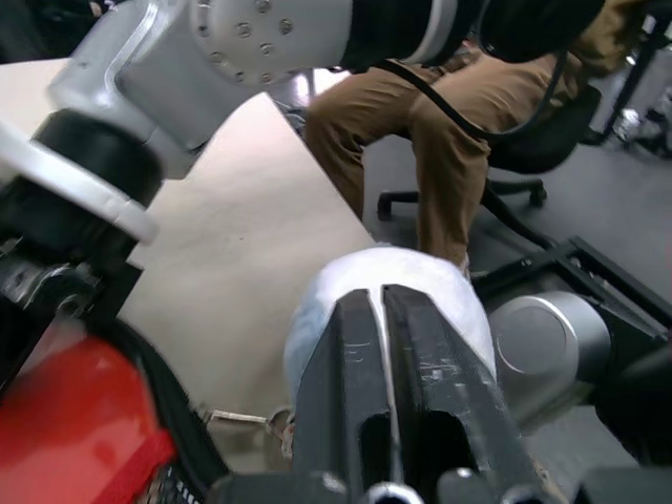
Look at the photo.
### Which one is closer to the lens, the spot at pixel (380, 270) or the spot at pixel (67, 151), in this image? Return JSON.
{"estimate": "spot at pixel (380, 270)"}

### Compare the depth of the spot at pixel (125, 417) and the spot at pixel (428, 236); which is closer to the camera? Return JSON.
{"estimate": "spot at pixel (125, 417)"}

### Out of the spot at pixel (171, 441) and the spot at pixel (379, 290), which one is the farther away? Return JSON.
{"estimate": "spot at pixel (171, 441)"}

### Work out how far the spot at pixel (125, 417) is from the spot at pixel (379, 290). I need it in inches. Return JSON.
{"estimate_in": 4.1}

